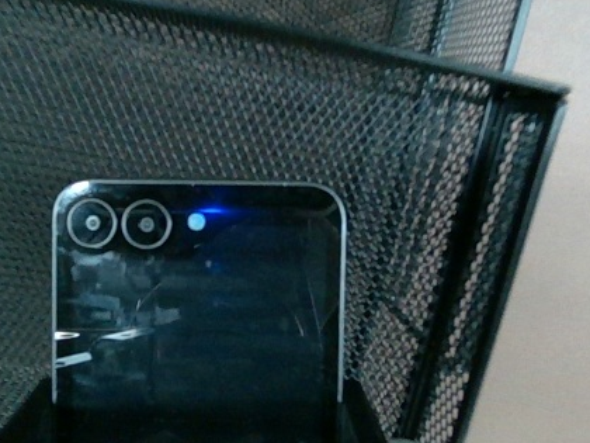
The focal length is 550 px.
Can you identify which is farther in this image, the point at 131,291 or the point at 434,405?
the point at 434,405

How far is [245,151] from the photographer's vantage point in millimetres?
281

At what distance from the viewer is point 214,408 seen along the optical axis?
14.2 cm

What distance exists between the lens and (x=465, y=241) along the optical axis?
0.565 ft

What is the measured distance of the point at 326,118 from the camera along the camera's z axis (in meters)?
0.283

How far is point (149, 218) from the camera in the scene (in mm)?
136

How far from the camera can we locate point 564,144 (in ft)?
1.013

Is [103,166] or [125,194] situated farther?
[103,166]

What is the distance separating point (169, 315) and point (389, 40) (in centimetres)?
19.9

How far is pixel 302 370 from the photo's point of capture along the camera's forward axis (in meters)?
0.143

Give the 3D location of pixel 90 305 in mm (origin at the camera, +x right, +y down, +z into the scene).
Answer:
(-53, 22, 137)

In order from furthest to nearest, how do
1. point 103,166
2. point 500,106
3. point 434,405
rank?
point 103,166 > point 434,405 > point 500,106

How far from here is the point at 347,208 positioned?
11.54 inches

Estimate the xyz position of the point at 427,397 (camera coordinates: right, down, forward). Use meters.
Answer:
(0.043, 0.057, 0.184)

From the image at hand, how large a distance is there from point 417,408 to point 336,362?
2.34 inches

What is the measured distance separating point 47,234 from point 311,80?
0.160 m

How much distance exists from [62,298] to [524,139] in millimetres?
130

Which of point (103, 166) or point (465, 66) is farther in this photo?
point (103, 166)

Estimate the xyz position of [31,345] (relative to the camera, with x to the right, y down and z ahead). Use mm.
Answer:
(-145, 68, 287)

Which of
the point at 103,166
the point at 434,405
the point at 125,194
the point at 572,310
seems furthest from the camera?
the point at 572,310

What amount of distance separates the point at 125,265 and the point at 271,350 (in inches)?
1.73

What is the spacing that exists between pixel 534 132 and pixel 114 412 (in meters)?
0.132

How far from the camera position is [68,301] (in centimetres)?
13.6
